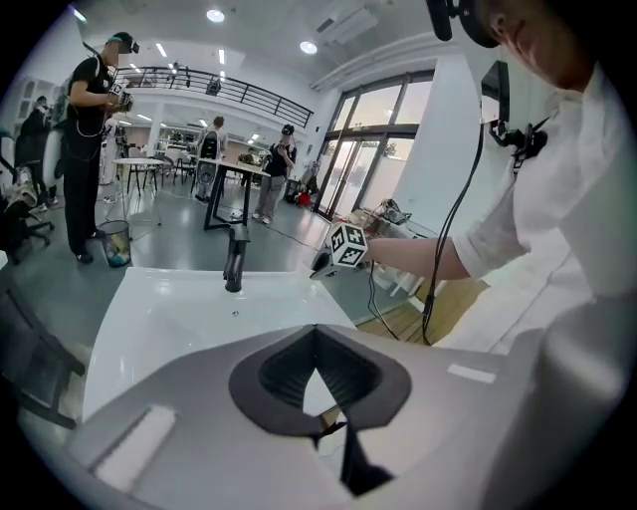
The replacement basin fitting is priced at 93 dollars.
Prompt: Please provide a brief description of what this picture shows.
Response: A fisheye view shows a white basin with a black faucet in a large, bright room, with a person in white reaching in from the right and several other people standing in the background.

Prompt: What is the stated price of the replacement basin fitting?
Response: The replacement basin fitting is priced at 93 dollars.

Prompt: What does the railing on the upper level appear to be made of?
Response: Metal

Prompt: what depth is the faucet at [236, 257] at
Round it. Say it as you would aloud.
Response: thirty centimetres

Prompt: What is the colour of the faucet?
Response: Black

